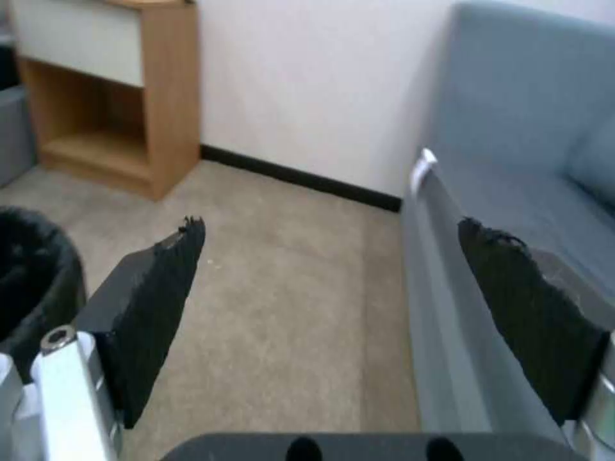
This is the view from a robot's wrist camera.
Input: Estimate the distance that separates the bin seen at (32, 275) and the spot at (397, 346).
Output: around 704 mm
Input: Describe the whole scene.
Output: The view shows part of a room with a beige floor and a pale wall edged by a dark baseboard. A wooden cabinet with an open shelf stands at the upper left, a black bin is at the left edge, and a grey-blue sofa fills the right side. Two black gripper fingers reach in from the lower left and right, with nothing held between them.
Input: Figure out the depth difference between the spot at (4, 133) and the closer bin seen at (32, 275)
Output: around 468 mm
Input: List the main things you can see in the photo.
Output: A wooden cabinet with a white front panel, a grey-blue sofa, a black bin, a beige floor, a pale wall with a dark baseboard, and the gripper's black fingers.
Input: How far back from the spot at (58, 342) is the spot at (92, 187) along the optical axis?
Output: around 932 mm
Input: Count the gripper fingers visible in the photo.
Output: Two gripper fingers.
